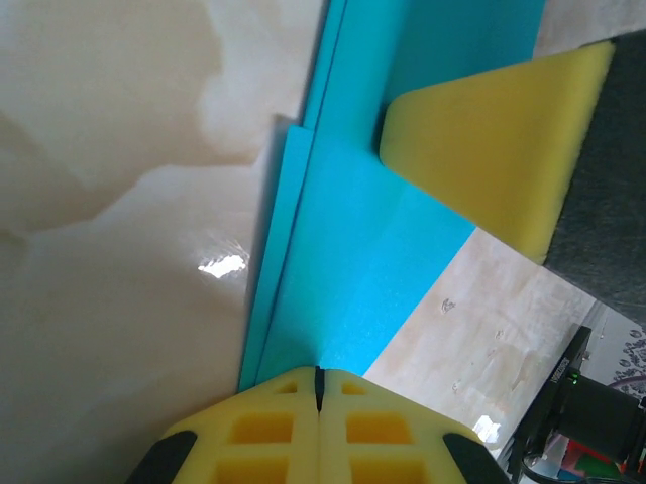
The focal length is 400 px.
The distance from the camera to the surface at column 480, row 218 is 72 mm.
Given the surface at column 328, row 24 and the surface at column 521, row 451, the farther one from the lens is the surface at column 521, row 451.
The picture puts the surface at column 394, row 388 at a depth of 133 mm.
From the viewpoint of this photo, the surface at column 518, row 101 is 65 mm away.
Relative to the camera, the surface at column 215, row 129 sits at a depth of 61 mm.
